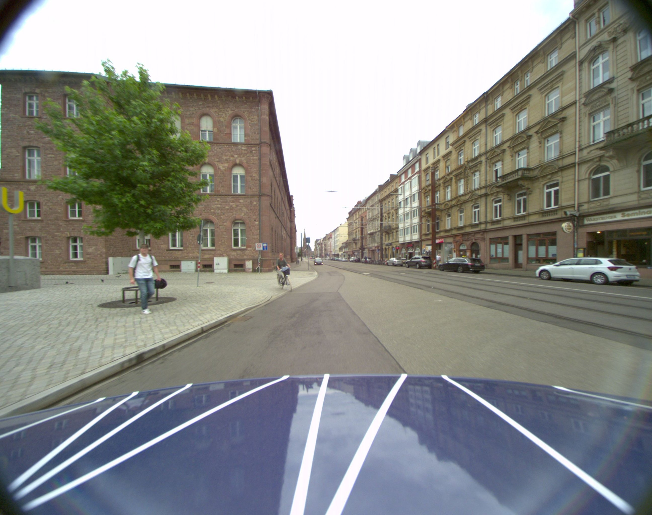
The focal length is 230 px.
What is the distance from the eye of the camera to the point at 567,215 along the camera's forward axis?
16.3m

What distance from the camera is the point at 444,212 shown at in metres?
32.3

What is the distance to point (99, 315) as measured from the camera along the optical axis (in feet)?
20.9

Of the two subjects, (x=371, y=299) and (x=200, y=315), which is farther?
(x=371, y=299)

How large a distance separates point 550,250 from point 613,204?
15.7ft

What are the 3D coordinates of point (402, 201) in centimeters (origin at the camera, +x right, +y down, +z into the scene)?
(1465, -1138, 4488)

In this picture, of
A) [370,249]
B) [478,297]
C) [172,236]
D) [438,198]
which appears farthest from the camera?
[370,249]

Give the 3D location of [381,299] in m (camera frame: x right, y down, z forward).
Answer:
(2.01, 1.45, 8.41)

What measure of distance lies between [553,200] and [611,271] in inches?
385

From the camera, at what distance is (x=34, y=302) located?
828 centimetres

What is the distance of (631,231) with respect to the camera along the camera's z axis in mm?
15070

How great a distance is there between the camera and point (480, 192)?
83.7 feet

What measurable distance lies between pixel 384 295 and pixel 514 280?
36.0 ft

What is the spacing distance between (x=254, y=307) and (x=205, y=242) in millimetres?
17546

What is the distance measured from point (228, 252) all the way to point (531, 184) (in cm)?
2746

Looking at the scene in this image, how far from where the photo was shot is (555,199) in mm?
19809

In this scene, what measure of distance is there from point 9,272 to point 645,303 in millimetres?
23516

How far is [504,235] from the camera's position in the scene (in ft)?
74.5

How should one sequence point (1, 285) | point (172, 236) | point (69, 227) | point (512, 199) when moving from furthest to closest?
point (512, 199) → point (69, 227) → point (1, 285) → point (172, 236)

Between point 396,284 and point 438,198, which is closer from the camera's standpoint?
point 396,284

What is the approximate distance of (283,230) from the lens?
126 feet

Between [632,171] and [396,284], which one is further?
[632,171]

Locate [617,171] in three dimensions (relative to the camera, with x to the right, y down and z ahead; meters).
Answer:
(18.39, -5.63, 14.53)
